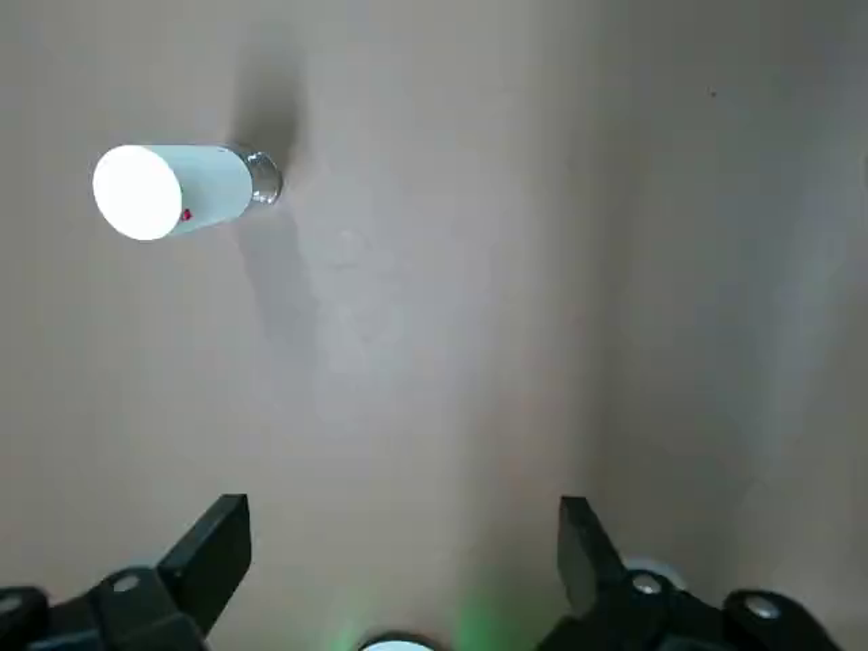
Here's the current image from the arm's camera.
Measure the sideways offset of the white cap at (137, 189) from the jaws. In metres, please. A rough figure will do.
The lateral shift required before the jaws line up with the white cap at (137, 189) is 0.19 m left.

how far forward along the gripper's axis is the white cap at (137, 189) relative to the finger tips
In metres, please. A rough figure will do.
The forward offset of the white cap at (137, 189) from the gripper's fingertips along the tool axis is 0.19 m.

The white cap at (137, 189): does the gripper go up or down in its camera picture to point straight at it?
In image space, the end effector points at the white cap at (137, 189) after moving up.

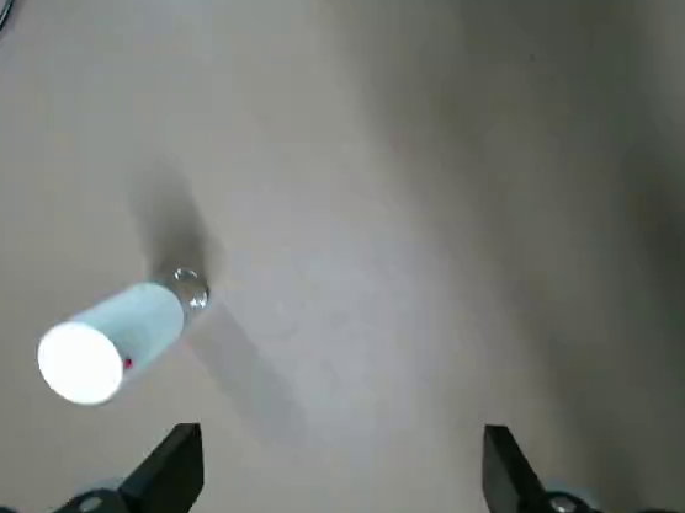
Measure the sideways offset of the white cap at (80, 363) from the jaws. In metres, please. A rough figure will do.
The lateral shift required before the jaws line up with the white cap at (80, 363) is 0.20 m left.

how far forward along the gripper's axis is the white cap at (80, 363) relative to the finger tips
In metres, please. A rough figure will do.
The forward offset of the white cap at (80, 363) from the gripper's fingertips along the tool axis is 0.17 m.

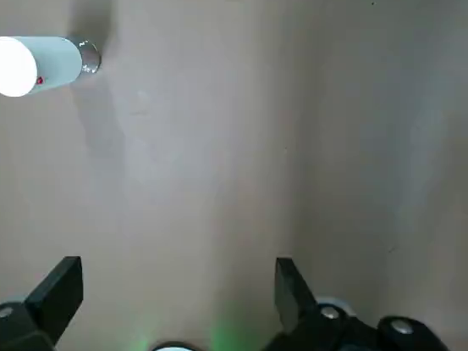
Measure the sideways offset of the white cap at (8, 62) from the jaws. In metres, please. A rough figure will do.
The lateral shift required before the jaws line up with the white cap at (8, 62) is 0.19 m left.

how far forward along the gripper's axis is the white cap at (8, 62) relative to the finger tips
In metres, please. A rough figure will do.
The forward offset of the white cap at (8, 62) from the gripper's fingertips along the tool axis is 0.19 m.

